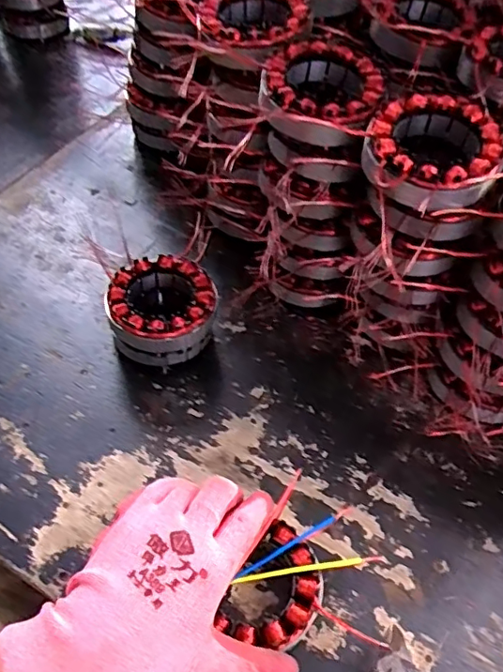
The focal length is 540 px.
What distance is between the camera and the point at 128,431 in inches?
16.60

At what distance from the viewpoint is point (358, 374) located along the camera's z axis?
468mm

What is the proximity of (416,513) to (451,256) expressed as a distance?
18.9 centimetres

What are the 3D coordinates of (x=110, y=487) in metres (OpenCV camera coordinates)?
(-0.106, 0.114, 0.390)

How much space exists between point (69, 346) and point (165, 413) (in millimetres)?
111

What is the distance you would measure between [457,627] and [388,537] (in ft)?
0.231

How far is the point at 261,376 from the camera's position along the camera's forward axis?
0.462 m

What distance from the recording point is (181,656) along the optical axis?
10.11 inches

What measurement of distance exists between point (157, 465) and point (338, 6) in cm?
40.4

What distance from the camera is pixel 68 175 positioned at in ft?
1.997

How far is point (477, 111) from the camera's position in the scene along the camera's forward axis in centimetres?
37.6

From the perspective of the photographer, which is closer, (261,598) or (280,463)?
(261,598)

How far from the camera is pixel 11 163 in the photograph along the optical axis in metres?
0.613

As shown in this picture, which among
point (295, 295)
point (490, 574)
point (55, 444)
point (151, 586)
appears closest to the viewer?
point (151, 586)

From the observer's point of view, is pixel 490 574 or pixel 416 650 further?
pixel 490 574

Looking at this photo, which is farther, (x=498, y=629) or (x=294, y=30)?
(x=294, y=30)

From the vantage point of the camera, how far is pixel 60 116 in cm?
66.6

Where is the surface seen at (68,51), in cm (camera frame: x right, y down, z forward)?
(-25.4, -38.9, 78.2)

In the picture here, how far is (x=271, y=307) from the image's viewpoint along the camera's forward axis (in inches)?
19.63

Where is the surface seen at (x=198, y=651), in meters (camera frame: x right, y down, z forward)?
(-0.028, 0.164, 0.263)

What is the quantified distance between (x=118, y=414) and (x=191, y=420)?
6.0 cm

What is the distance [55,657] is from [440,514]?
0.917 ft

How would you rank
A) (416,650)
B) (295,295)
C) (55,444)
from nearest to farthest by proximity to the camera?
(416,650) < (55,444) < (295,295)
